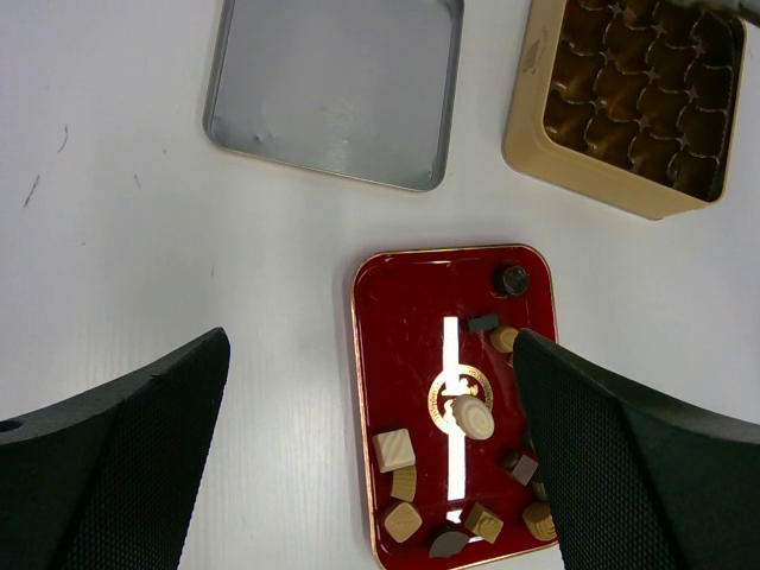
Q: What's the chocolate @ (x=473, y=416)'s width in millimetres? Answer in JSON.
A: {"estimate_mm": 25}
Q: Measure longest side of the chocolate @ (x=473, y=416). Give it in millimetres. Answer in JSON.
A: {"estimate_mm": 40}
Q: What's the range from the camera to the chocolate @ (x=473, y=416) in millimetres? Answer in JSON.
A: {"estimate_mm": 356}
